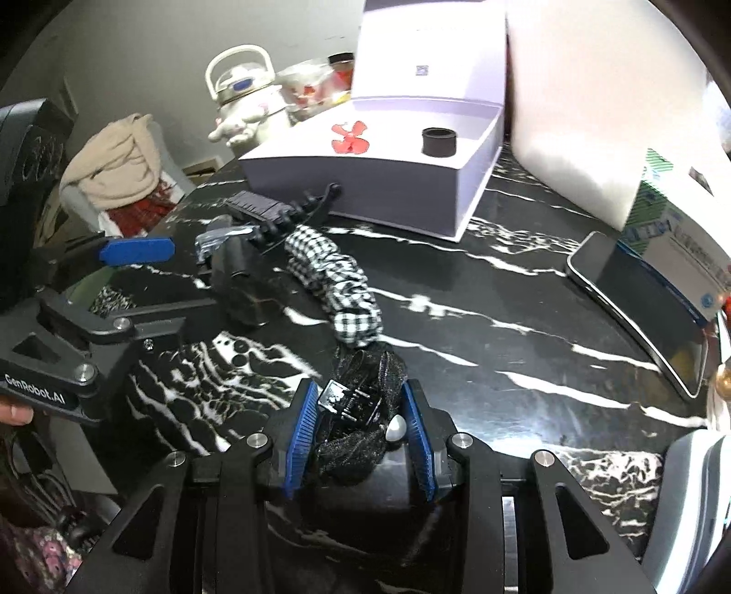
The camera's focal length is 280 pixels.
**Is it point [378, 216] or point [285, 397] that's farther from the camera?**
point [378, 216]

**Camera-to-point [357, 157] range? In inches, please. Digits only.**
7

**Under 2in from the camera, the black-and-white checked scrunchie at [338, 274]?**
No.

